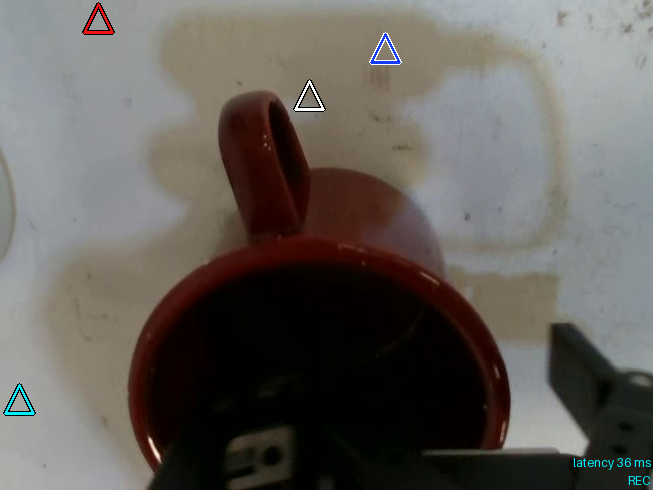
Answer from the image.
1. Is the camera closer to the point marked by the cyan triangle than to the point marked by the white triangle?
nope
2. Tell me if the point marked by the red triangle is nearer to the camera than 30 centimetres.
yep
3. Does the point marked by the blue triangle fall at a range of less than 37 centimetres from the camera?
yep
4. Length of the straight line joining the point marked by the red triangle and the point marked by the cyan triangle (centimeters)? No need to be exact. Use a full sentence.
As the crow flies, the point marked by the red triangle to the point marked by the cyan triangle is 17 centimetres.
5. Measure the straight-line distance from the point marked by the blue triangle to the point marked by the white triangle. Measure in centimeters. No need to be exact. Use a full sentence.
Between the point marked by the blue triangle and the point marked by the white triangle, the distance is 3 centimetres.
